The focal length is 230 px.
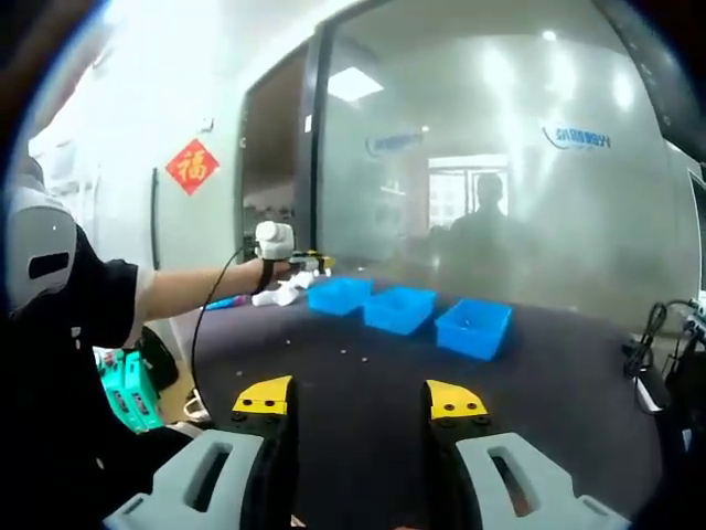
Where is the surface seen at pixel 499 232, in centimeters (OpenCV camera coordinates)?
(39.6, -11.9, 60.4)

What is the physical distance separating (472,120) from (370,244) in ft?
1.949

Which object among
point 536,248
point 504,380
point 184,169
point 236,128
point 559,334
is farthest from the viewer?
point 236,128

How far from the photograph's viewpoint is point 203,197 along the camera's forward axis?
4.523ft

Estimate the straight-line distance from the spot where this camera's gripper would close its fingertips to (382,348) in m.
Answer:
0.289

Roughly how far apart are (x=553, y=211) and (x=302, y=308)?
2.469 feet

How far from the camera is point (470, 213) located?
2.128ft

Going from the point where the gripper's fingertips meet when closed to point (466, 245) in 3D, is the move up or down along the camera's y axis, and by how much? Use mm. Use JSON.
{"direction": "up", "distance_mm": 139}

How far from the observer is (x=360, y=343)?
1.382 ft

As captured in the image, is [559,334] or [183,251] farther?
[183,251]

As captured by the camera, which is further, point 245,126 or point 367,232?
point 245,126

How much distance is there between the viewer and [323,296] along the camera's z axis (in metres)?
0.564

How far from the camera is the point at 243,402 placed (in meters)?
0.072

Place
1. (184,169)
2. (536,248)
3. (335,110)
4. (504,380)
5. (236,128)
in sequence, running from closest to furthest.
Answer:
(504,380) < (536,248) < (335,110) < (184,169) < (236,128)

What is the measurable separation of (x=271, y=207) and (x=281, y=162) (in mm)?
296

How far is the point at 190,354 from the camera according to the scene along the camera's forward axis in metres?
0.328

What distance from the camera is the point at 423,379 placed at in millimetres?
309

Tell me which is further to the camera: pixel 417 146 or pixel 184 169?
pixel 184 169

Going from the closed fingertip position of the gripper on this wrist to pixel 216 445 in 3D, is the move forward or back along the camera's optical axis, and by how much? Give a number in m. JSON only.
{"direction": "back", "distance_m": 0.082}

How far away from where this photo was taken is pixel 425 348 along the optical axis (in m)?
0.398

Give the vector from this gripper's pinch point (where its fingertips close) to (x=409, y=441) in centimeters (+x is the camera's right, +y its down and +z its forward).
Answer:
(3.6, 12.4, 7.2)

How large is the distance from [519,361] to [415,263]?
0.526 meters

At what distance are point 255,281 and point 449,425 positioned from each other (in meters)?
0.418

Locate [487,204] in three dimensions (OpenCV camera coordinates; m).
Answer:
(0.363, -0.202, 0.610)

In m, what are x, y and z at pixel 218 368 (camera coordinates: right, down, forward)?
(-0.241, 0.157, 0.308)

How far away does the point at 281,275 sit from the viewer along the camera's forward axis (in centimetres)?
45.5

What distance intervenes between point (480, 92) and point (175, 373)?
2253 mm
